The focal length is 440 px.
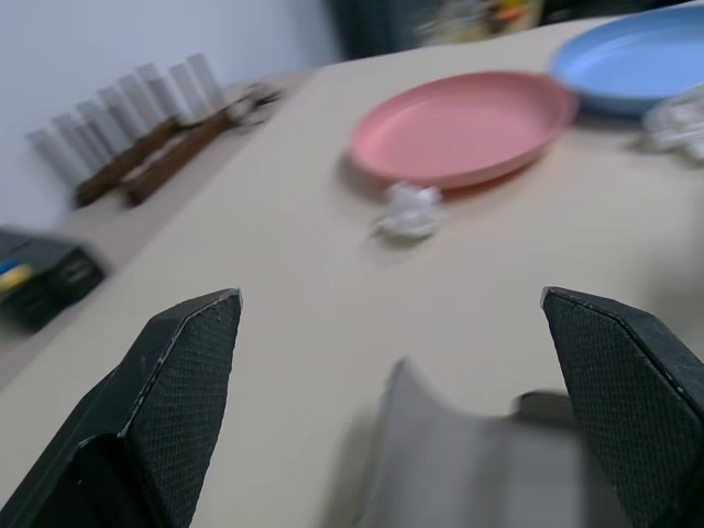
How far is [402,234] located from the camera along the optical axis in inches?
12.34

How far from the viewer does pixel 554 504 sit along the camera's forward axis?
0.519 feet

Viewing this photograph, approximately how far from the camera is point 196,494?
7.3cm

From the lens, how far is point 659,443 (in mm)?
63

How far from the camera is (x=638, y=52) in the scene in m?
0.424

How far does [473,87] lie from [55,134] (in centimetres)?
49.4

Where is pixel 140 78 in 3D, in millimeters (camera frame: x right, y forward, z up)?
(-306, 618, 272)

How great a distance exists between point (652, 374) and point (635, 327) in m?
0.010

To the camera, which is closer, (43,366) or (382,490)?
(382,490)

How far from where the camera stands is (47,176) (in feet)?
1.701

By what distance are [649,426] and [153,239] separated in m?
0.433

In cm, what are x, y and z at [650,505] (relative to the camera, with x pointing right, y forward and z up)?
(4.5, 6.5, -3.6)

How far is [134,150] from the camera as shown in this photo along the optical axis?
1.933 feet

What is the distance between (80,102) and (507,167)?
535 mm

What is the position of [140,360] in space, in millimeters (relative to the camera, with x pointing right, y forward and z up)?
(-33, 67, -15)

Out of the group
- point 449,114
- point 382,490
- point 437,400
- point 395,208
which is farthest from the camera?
point 449,114

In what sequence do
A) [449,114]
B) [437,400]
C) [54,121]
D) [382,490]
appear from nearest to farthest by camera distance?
1. [382,490]
2. [437,400]
3. [449,114]
4. [54,121]

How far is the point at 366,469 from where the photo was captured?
189 mm

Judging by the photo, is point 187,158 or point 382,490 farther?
point 187,158

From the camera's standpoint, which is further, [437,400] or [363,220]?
[363,220]

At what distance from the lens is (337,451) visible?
0.660ft

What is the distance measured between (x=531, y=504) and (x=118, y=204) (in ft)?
1.719

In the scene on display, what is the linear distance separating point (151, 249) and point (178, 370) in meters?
0.376
